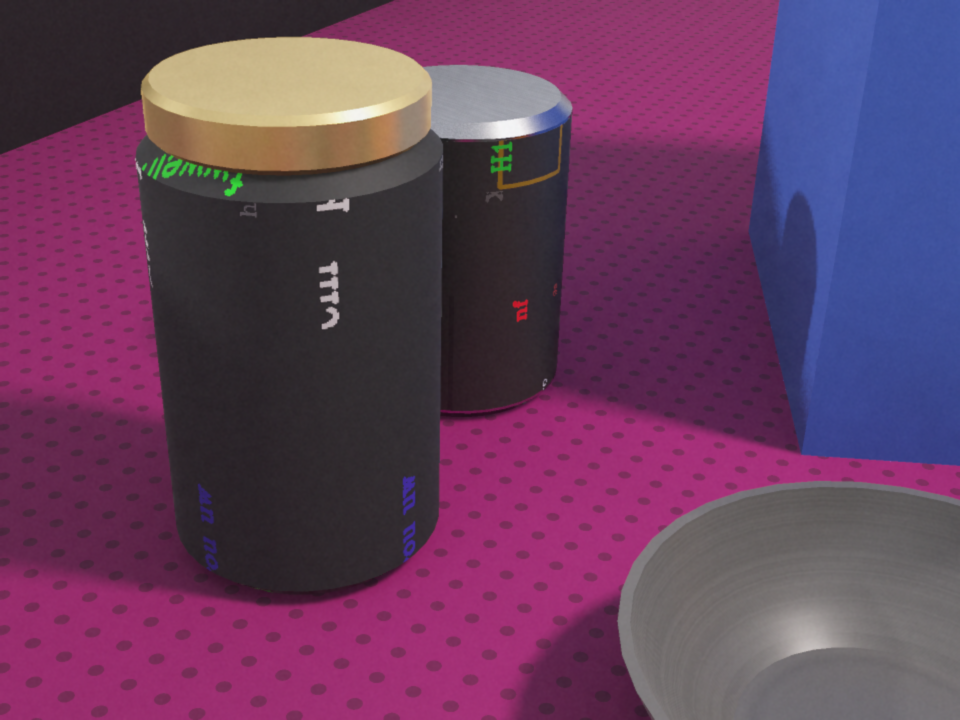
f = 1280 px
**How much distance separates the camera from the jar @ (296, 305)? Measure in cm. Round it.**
32 cm

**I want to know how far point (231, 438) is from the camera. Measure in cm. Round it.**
34 cm

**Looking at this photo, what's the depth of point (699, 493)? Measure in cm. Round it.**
42 cm

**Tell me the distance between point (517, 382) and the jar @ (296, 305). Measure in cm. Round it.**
15 cm

